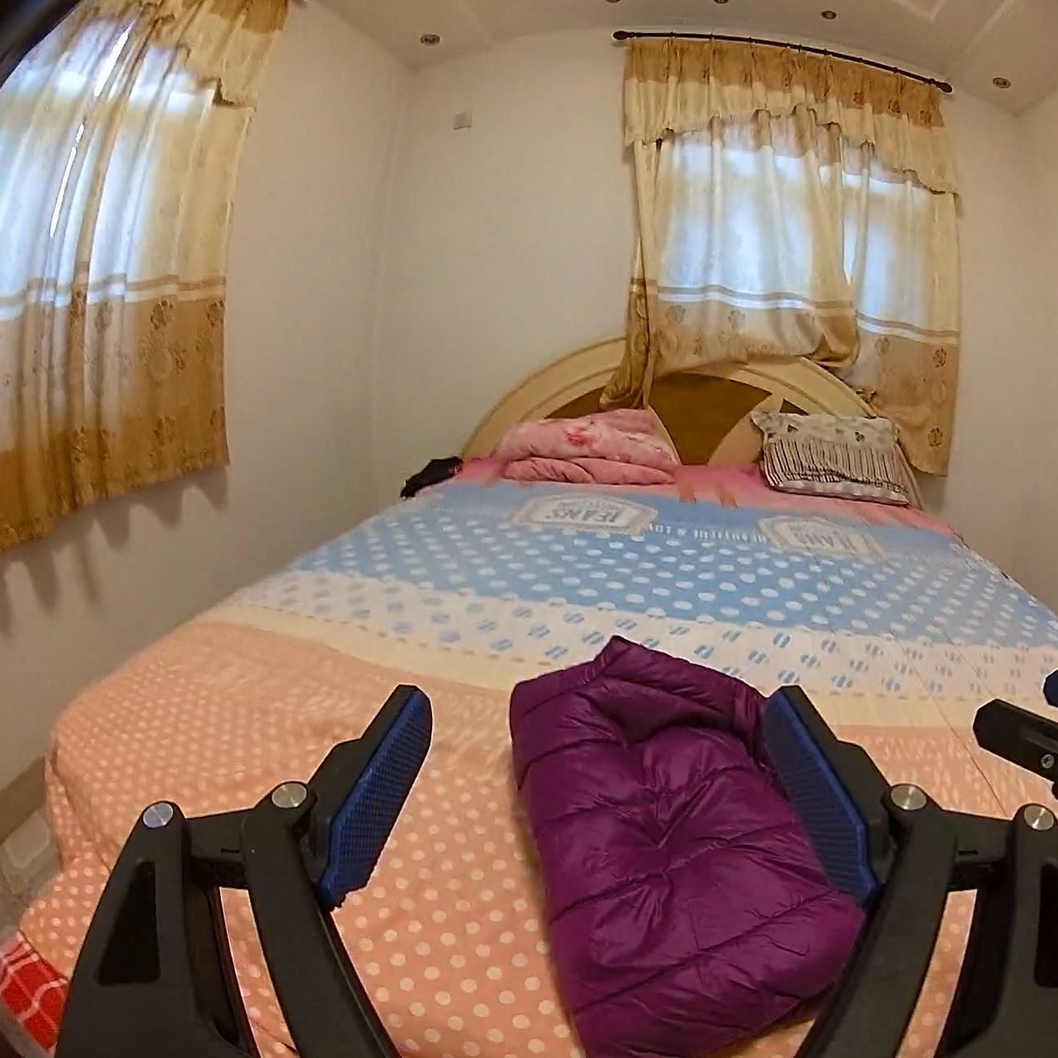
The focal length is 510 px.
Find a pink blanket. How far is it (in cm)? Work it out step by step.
Pixel: (620, 445)
Edges: (498, 447), (673, 447)
Size in the image = 673 − 498 = 175 px
Real size ≈ 56.2 cm
Depth = focal length × real size ÷ size in the image = 510 × 56.2 ÷ 175 = 163.8 cm
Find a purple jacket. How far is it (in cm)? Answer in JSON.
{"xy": [698, 922], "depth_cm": 20.6}
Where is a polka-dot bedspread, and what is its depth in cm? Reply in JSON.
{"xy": [477, 586], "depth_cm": 78.8}
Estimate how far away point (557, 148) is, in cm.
166.0
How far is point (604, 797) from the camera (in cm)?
28.5
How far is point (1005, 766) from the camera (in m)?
0.38
